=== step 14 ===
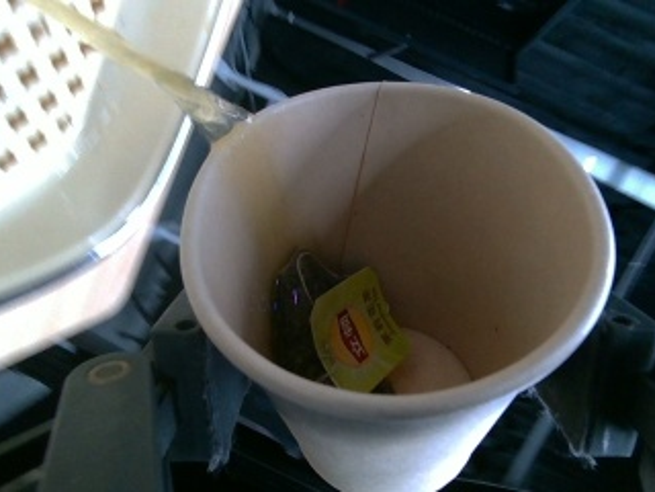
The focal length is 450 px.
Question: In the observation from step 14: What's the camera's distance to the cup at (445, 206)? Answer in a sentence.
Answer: The cup at (445, 206) sits about 0.113 m away.

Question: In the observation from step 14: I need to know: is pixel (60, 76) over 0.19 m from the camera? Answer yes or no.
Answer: No.

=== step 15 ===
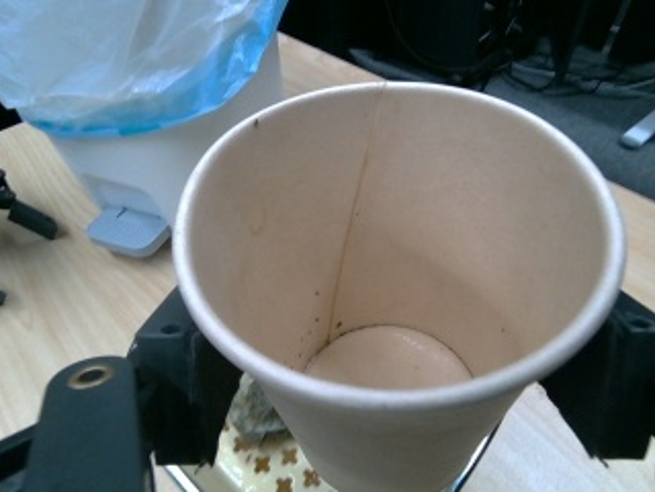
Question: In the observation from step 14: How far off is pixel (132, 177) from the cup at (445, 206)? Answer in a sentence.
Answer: It's about 0.110 m.

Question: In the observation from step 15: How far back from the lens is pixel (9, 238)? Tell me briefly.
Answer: Approximately 0.428 m.

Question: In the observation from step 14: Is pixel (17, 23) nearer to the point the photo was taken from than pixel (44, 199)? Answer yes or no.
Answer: Yes.

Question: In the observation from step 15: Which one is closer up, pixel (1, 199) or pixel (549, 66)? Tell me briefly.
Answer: Pixel (1, 199), I think.

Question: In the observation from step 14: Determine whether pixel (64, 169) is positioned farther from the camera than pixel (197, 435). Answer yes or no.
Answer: Yes.

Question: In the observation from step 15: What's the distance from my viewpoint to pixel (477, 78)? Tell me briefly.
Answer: Close to 1.785 m.

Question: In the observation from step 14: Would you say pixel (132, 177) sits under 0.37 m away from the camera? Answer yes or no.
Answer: Yes.

